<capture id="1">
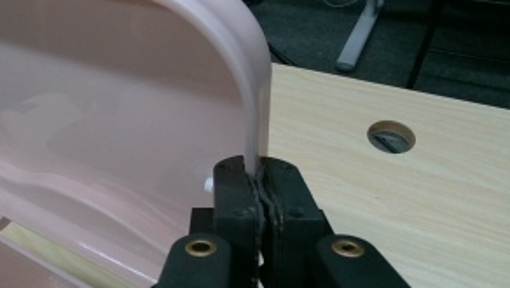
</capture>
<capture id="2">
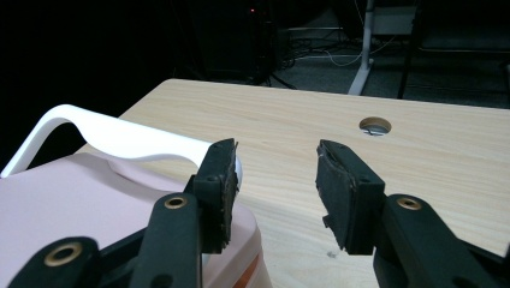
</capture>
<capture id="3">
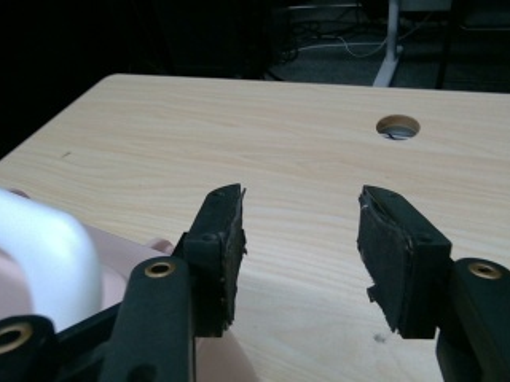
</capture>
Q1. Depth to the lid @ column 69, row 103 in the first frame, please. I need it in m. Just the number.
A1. 0.179

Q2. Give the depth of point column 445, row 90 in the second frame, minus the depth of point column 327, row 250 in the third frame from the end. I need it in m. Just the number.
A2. 1.350

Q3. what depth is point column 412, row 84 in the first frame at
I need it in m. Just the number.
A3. 1.350

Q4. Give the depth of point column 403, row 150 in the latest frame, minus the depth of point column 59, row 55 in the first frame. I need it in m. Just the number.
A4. 0.215

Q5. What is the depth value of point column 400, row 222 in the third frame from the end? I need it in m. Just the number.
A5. 0.359

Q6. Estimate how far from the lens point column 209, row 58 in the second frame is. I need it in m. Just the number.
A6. 1.755

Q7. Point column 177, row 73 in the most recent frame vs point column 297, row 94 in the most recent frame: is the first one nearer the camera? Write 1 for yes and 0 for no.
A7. 0

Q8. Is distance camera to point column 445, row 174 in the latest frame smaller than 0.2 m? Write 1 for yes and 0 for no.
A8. 0

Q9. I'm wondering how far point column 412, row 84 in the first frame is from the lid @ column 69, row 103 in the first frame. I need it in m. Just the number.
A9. 1.338

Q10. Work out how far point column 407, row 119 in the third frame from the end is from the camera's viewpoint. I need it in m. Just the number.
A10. 0.448

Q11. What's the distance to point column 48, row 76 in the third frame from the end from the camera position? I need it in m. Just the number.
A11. 0.173

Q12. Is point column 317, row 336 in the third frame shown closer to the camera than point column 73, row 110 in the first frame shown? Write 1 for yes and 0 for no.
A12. 0

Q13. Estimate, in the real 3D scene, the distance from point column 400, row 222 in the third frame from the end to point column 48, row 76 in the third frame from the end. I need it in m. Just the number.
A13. 0.315

